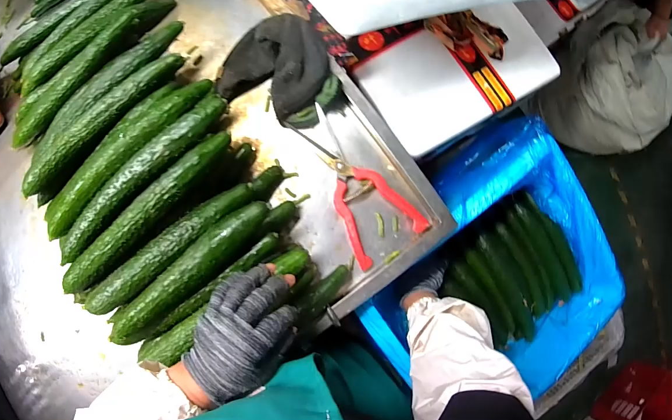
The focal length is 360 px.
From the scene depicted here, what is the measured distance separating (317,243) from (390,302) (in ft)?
0.636

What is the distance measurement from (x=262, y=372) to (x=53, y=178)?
0.371m

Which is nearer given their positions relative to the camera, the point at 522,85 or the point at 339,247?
the point at 339,247

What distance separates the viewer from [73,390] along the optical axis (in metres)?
0.413

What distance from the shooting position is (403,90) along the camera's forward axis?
533 mm

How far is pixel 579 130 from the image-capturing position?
1.152 m

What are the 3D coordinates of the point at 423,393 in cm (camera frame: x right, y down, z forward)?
(10.7, 22.1, 38.2)

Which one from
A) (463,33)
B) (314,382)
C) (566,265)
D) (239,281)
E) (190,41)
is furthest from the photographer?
(566,265)

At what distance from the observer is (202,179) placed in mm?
374

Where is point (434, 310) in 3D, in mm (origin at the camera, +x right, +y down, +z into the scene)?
(141, 143, 484)

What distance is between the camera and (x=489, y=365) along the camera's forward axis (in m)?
0.363

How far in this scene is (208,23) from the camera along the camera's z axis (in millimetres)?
475

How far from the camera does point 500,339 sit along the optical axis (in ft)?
2.129

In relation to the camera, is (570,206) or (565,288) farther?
(565,288)

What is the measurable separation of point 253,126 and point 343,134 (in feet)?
0.403

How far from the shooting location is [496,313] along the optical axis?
646mm

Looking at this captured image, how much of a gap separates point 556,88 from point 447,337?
1244 millimetres

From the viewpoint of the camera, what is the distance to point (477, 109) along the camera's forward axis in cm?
53.6

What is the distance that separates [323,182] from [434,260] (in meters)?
0.263

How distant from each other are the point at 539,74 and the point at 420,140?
29.1cm

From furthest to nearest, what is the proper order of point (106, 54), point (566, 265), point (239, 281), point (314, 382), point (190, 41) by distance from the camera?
1. point (566, 265)
2. point (190, 41)
3. point (106, 54)
4. point (239, 281)
5. point (314, 382)

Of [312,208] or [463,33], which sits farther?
[463,33]

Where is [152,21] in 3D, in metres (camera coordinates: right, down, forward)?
(-0.293, -0.303, 0.461)
